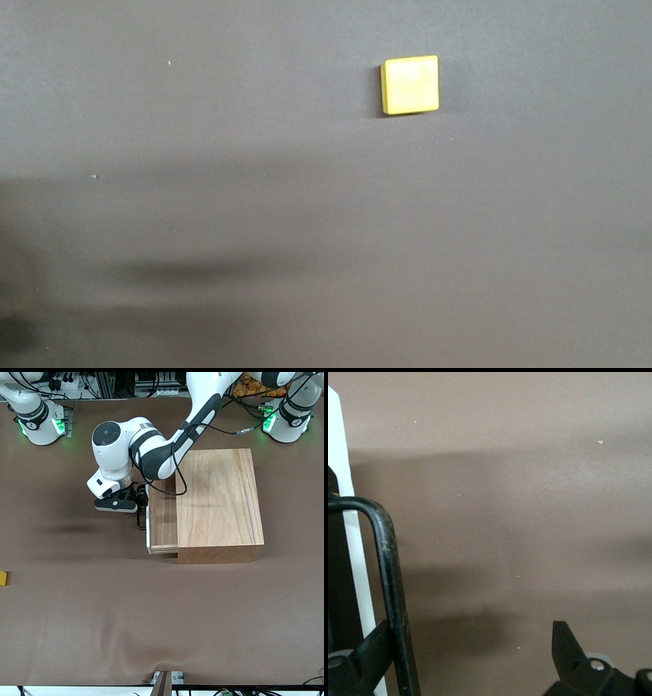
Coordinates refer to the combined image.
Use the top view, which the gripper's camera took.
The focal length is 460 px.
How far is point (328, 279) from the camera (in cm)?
55.0
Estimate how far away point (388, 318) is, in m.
0.564
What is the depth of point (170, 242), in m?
0.540
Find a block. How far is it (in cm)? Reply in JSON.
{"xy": [411, 84], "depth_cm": 44.7}
